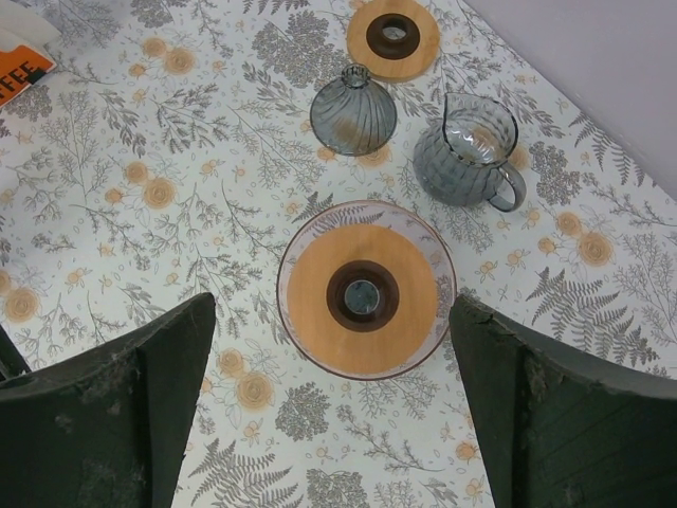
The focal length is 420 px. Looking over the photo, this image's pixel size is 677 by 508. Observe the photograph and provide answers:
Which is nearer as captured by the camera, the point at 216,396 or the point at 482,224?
the point at 216,396

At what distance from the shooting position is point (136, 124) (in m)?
0.52

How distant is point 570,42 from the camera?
1.571ft

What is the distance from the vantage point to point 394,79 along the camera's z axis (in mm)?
525

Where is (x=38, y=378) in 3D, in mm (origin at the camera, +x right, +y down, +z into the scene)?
(-57, 23, 78)

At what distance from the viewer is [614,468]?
6.5 cm

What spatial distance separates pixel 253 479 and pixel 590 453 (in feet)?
1.45

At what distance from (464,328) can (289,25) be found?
53.9cm

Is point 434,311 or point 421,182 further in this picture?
point 421,182

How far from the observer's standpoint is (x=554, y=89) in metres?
0.53

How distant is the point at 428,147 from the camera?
0.46m

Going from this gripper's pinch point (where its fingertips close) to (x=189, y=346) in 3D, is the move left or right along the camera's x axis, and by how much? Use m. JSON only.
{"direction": "left", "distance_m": 0.042}

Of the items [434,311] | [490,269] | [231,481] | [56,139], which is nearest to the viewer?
[434,311]

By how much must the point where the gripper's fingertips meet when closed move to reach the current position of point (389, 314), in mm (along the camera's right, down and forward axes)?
(45, 30, 183)

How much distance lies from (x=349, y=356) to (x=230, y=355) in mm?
193

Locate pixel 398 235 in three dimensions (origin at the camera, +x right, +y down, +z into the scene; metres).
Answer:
(0.051, -0.017, 0.346)

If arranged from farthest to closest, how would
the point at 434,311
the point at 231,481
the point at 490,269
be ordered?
the point at 490,269 > the point at 231,481 > the point at 434,311

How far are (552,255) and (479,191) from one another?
123 millimetres

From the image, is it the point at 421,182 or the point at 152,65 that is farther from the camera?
the point at 152,65

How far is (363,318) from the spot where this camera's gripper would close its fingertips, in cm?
18.7

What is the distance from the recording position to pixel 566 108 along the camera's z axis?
522 mm

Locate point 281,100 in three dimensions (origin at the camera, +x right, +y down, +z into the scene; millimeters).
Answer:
(-70, -198, 527)

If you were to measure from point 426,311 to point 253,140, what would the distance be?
0.32 m

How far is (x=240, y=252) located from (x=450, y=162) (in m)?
0.26

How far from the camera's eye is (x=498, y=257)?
1.592 ft

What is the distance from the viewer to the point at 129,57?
54.0 centimetres

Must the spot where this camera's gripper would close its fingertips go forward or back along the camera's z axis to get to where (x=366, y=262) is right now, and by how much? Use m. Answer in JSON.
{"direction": "forward", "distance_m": 0.191}
